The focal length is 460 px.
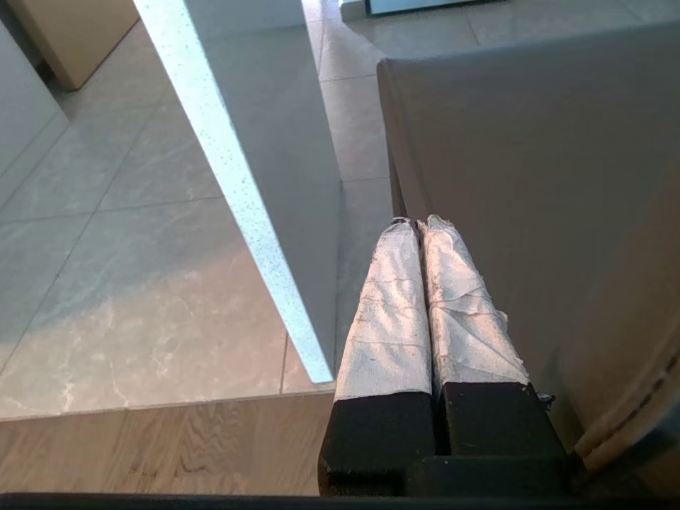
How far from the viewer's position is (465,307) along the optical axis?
95 mm

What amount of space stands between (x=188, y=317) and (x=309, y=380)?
1.085 ft

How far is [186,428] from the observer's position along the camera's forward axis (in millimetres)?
851

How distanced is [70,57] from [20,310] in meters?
1.27

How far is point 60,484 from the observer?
824 millimetres

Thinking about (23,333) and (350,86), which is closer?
(23,333)

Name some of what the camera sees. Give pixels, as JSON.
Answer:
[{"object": "stool", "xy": [559, 178]}]

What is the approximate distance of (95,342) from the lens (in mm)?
1026

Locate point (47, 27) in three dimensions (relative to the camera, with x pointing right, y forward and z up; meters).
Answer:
(-1.099, 1.827, 0.860)

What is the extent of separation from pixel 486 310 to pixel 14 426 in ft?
3.59

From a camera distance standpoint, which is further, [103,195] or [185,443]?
[103,195]

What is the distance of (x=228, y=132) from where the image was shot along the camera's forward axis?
0.47m

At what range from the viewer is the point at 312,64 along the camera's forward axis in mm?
998

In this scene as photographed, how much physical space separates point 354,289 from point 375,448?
94.2 cm

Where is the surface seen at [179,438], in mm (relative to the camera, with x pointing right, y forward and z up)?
(-284, 841, -330)

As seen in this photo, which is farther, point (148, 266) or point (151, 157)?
point (151, 157)

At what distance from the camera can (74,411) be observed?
916 mm

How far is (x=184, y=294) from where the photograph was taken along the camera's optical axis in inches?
42.64
